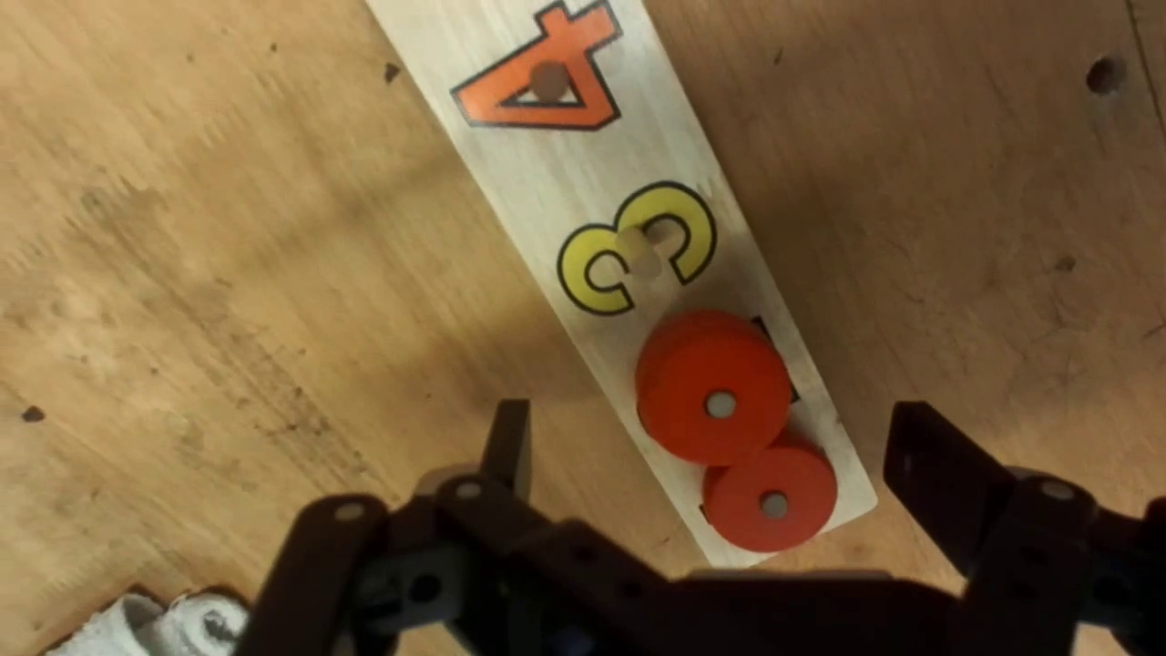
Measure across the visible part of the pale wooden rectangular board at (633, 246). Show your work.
Physical size ≈ 5.6 cm
Endpoints: (547, 299), (730, 188)
Apparent size = √((730 - 547)² + (299 - 188)²) = 214 px
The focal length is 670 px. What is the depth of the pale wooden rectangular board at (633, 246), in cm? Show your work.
Distance from the camera = focal length × physical size / apparent size = 670 × 5.6 / 214 = 17.5 cm
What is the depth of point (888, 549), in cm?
21.4
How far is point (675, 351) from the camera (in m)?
0.153
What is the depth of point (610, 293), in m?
0.181
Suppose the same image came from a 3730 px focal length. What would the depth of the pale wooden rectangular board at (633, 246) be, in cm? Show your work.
Distance from the camera = focal length × physical size / apparent size = 3730 × 5.6 / 214 = 97.6 cm
